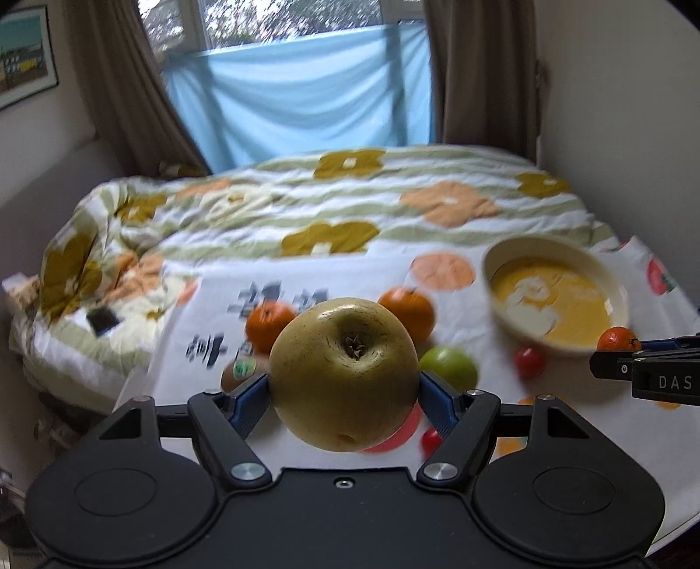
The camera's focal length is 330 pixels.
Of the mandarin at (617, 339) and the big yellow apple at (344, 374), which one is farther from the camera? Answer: the mandarin
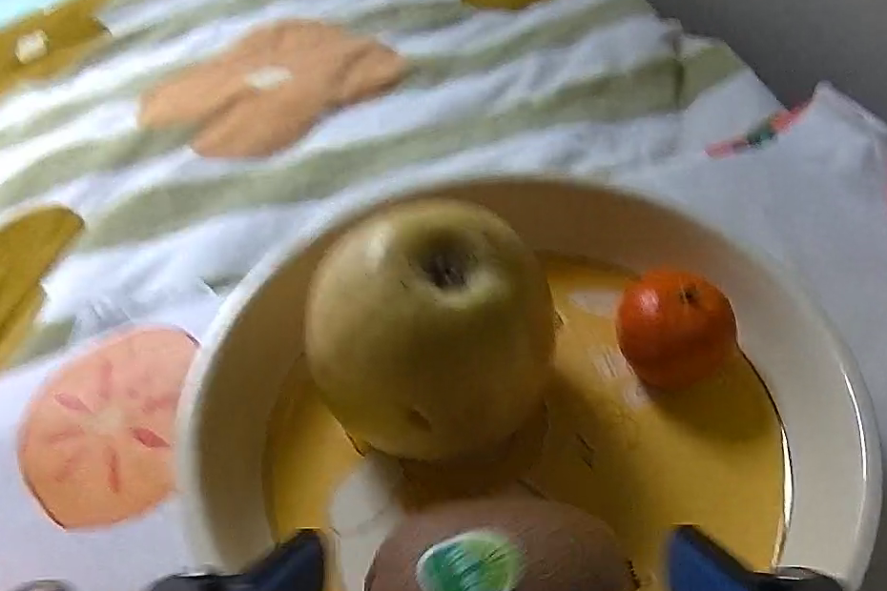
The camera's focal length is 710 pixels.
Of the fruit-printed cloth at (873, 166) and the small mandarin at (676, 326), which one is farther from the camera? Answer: the fruit-printed cloth
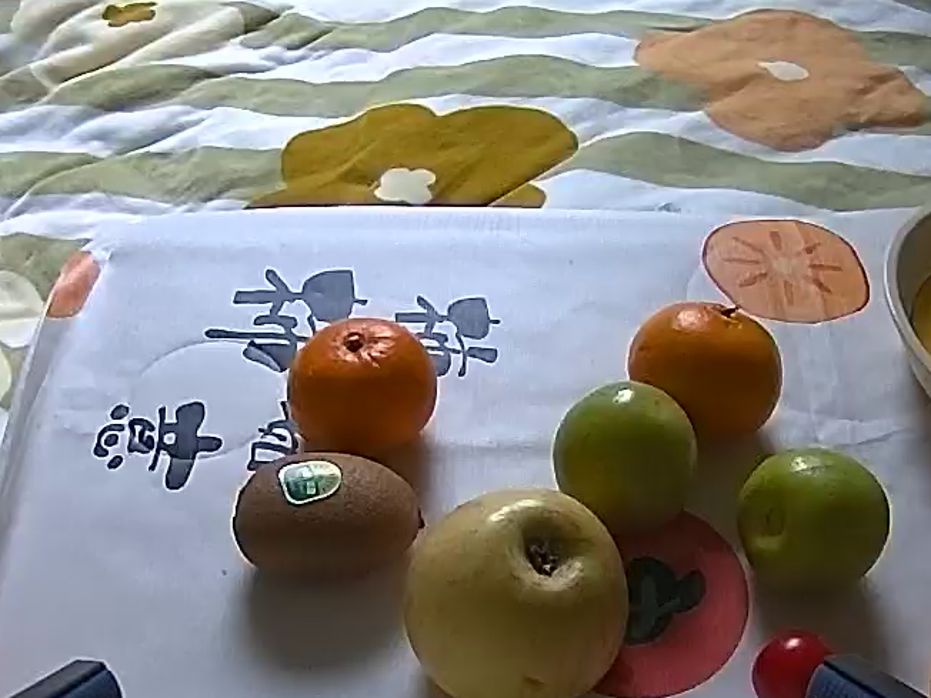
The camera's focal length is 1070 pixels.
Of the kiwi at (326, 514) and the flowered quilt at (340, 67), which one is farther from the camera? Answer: the flowered quilt
